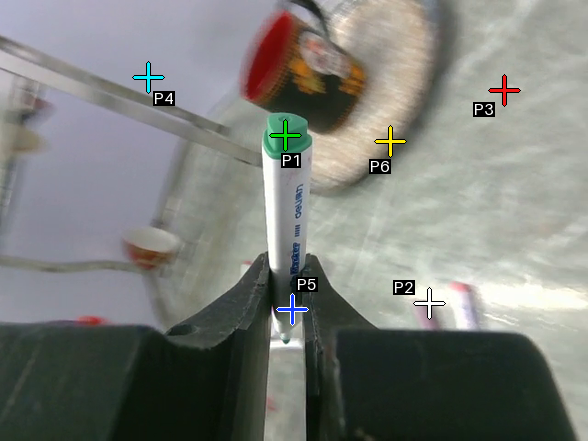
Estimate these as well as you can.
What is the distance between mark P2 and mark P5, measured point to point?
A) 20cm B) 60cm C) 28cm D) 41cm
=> A
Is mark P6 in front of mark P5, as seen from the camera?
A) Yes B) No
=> B
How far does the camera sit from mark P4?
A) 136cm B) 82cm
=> B
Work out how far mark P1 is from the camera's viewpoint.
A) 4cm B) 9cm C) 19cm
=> B
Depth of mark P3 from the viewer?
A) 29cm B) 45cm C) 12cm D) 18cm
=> A
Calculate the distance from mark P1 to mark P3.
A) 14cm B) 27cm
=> B
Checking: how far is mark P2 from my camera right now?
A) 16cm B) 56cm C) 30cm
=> C
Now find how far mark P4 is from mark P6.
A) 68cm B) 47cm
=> A
